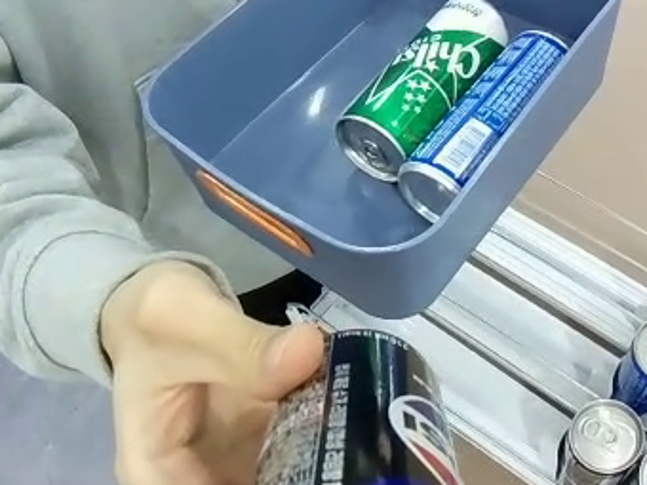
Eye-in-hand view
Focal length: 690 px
Estimate the real-world distance between point (434, 132) and point (313, 172). Answer in cm. -> 9.1 cm
Camera distance of point (19, 278), in cm? -> 33.1 cm
How far does point (434, 132) lie from the point of view of this shot, in cm? -> 37.7 cm
